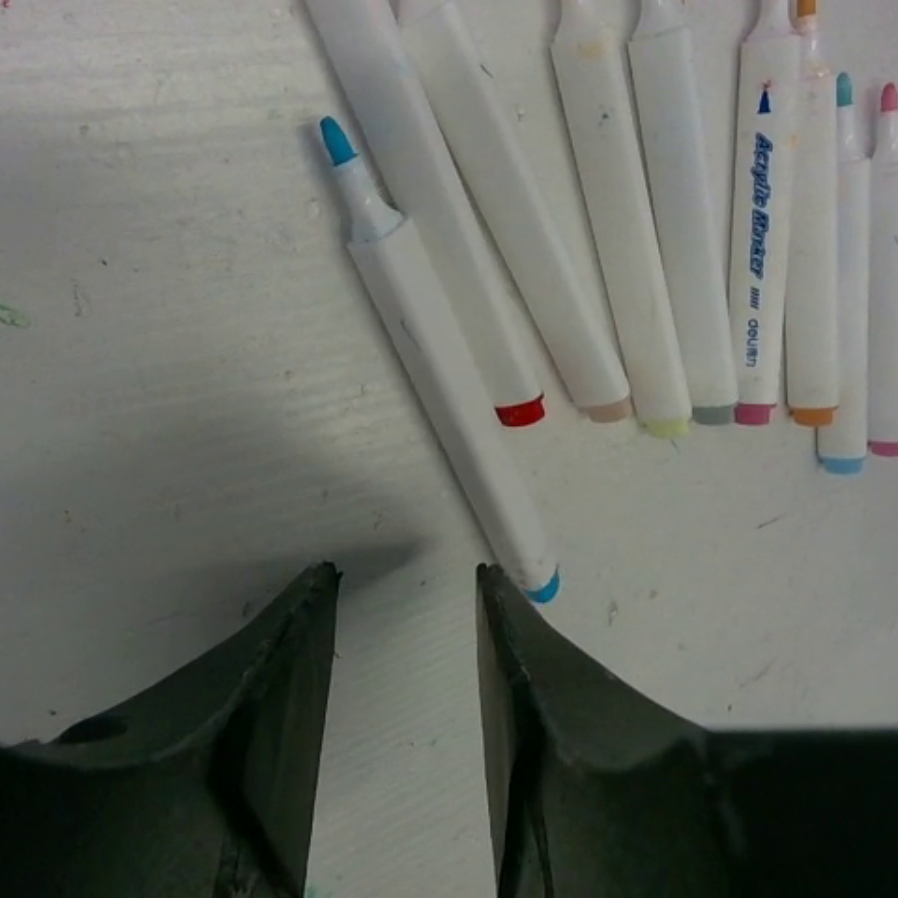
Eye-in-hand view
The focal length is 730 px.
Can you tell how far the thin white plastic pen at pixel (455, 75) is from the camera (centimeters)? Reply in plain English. The depth is 12.8 centimeters.
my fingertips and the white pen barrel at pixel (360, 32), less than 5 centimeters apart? no
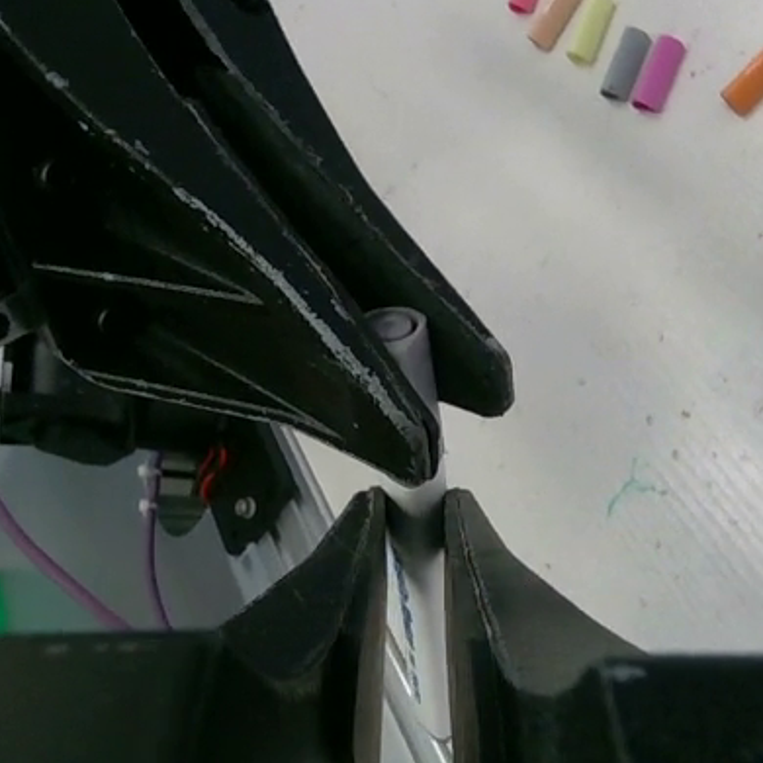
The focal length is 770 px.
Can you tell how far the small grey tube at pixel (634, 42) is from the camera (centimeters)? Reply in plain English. The depth is 34.0 centimeters.
